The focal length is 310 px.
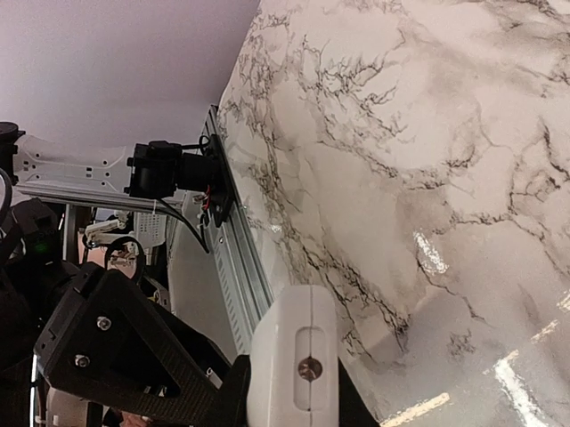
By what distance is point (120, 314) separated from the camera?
12.0cm

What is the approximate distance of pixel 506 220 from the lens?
0.378ft

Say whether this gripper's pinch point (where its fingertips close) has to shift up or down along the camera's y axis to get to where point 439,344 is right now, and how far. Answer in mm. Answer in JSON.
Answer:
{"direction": "down", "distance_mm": 20}

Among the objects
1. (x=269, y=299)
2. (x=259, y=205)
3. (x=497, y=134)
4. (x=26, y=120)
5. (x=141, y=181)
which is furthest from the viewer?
(x=26, y=120)

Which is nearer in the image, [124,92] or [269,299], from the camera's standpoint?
[269,299]

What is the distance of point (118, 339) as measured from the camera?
119 mm

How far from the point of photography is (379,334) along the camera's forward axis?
0.176 metres

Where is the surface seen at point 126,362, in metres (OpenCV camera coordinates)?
(-0.071, 0.071, 0.120)

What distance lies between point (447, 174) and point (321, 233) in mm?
119

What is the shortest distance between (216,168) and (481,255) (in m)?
0.424

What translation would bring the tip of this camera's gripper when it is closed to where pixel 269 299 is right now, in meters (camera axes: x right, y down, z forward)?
(-0.011, 0.040, 0.215)

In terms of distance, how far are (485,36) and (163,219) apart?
1.036 meters

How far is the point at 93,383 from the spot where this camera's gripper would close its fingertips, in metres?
0.083

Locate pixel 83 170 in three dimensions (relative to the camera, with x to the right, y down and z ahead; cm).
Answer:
(-28.3, -6.0, 38.2)

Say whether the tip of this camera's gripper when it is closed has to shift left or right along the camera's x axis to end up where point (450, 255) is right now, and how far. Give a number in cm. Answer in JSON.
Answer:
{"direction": "right", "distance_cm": 8.7}

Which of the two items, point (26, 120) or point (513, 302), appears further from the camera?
point (26, 120)

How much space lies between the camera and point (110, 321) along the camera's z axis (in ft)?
0.391

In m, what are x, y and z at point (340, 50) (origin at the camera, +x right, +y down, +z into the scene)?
(0.056, -0.143, 0.244)

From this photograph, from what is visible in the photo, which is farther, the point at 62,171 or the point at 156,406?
the point at 62,171

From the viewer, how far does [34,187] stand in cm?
60.9

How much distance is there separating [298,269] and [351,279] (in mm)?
69

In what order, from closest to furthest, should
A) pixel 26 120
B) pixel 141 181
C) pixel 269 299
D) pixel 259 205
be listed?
pixel 269 299, pixel 259 205, pixel 141 181, pixel 26 120

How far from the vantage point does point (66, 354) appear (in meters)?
0.104

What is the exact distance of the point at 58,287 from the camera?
0.568 feet

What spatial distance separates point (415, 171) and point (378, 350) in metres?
0.113

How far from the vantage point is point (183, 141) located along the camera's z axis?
688 millimetres

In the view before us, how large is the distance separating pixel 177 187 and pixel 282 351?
0.458 meters
